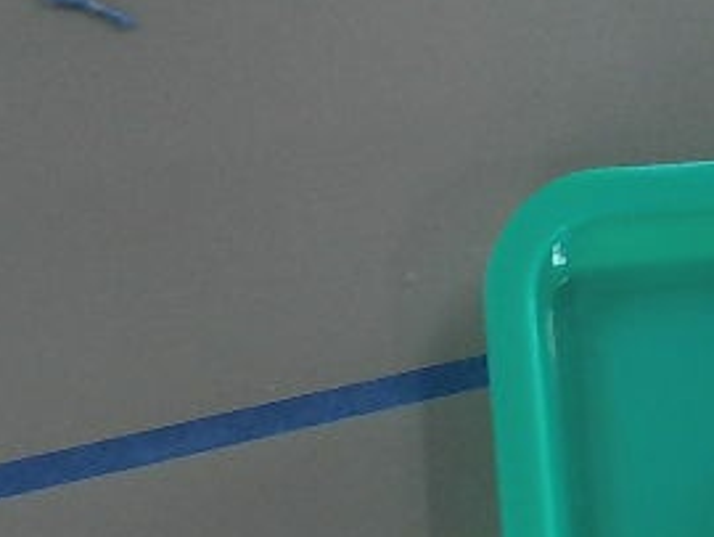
Q1. What's the camera depth reading for the spot at pixel <548, 6>?
A1. Around 0.379m.

Q2. What's the camera depth reading for the spot at pixel <6, 220>?
A2. Around 0.362m.

Q3. What's the camera depth reading for the spot at pixel <696, 244>?
A3. Around 0.349m.

Q4. What's the camera depth reading for the spot at pixel <601, 474>?
A4. Around 0.344m.

